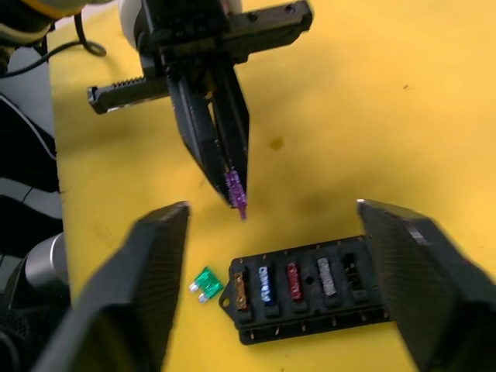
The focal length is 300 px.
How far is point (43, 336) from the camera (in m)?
0.29
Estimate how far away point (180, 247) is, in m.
0.10
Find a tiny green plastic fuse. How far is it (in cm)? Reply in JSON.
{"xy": [206, 284], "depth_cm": 19.5}
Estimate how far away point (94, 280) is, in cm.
6.4
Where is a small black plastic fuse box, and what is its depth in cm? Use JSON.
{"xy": [310, 291], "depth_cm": 16.2}
